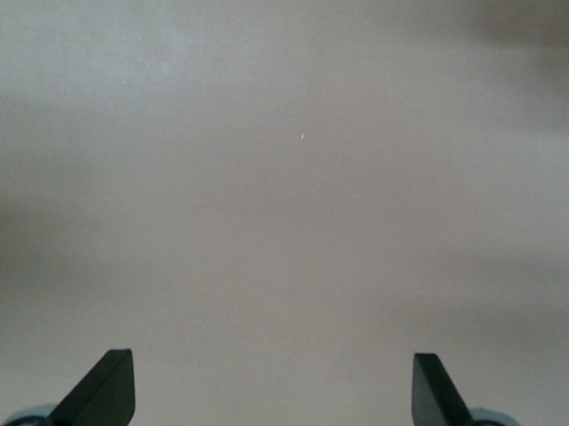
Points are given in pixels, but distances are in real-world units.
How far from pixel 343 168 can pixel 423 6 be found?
21.8cm

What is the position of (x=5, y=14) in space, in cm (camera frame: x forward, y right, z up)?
(61.1, -35.6, 25.5)

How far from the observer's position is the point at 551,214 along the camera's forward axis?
0.579 metres

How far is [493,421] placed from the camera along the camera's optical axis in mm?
107

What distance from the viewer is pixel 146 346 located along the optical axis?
67.5 centimetres

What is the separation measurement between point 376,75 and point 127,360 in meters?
0.502

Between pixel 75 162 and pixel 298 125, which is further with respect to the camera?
pixel 75 162

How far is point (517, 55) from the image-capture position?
0.549 m

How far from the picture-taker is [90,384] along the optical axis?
13.1cm

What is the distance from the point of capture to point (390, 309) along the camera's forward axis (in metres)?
0.626

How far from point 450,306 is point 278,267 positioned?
0.757ft

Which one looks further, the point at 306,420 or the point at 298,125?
the point at 306,420

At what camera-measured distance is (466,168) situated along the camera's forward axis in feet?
1.905

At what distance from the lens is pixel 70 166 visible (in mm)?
639

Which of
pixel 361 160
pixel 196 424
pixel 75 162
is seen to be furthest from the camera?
pixel 196 424

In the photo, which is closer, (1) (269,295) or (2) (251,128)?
(2) (251,128)

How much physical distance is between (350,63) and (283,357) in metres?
0.398

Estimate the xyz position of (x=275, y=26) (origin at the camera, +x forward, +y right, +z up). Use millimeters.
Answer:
(575, -10, 230)

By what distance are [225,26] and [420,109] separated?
26.3cm

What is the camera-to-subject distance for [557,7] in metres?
0.533

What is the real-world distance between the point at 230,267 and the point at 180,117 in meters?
0.206

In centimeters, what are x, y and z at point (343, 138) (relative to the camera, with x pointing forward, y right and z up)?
(59.1, 7.4, 9.4)

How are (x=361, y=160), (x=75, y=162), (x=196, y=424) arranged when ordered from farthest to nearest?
(x=196, y=424) → (x=75, y=162) → (x=361, y=160)
